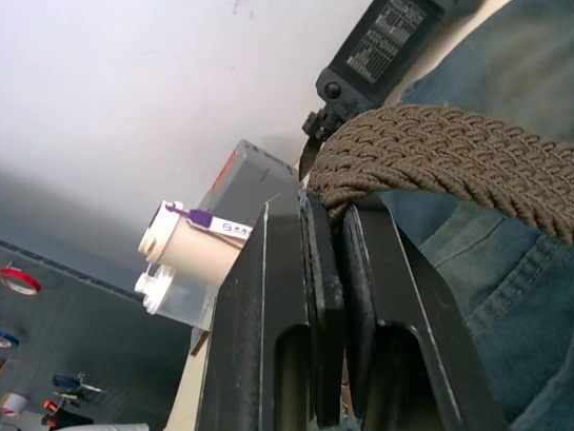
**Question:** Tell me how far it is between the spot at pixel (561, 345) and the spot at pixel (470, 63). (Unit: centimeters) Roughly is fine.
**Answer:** 27 centimeters

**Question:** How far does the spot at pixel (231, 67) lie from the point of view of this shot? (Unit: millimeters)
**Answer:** 636 millimeters

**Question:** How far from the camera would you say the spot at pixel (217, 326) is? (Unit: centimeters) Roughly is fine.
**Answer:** 6 centimeters

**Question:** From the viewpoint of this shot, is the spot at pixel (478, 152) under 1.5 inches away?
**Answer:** no

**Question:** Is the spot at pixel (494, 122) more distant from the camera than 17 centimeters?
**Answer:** no

